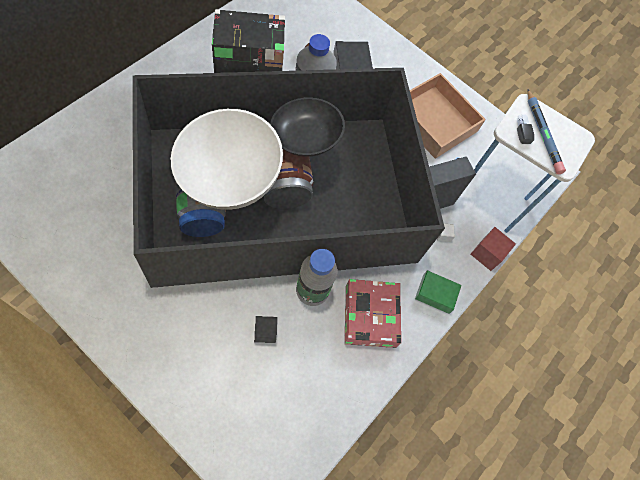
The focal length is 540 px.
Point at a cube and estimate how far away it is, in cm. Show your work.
Pixel: (493, 249)
Opposite edges: (481, 263), (505, 235)
Size in the image = sqrt((505 - 481)**2 + (263 - 235)**2) = 37 px
Physical size ~ 5.3 cm
Distance = focal length * physical size / size in the image = 540 * 5.3 / 37 = 77.4 cm
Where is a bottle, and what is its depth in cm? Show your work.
Pixel: (316, 277)
Opposite edges: (300, 270), (333, 283)
Size in the image = sqrt((333 - 300)**2 + (283 - 270)**2) = 35 px
Physical size ~ 4.4 cm
Distance = focal length * physical size / size in the image = 540 * 4.4 / 35 = 67.9 cm
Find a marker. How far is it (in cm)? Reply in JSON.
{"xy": [546, 134], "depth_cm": 68.0}
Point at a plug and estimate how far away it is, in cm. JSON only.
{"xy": [525, 130], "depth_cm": 67.6}
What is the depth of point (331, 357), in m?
0.717
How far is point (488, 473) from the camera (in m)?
1.331
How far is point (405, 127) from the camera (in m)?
0.778
